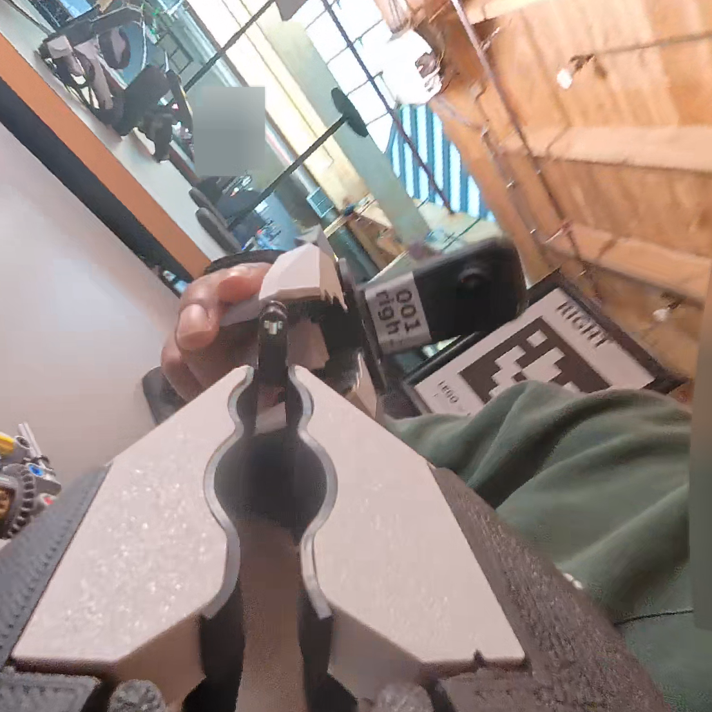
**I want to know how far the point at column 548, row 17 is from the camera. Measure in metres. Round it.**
4.36 m

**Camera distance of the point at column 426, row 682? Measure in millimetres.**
61 mm

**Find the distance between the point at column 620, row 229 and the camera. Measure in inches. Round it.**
207 in

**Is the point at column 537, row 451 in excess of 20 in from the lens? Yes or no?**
No

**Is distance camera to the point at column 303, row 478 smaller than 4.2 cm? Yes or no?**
No

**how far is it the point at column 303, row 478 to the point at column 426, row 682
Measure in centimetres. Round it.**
5 cm

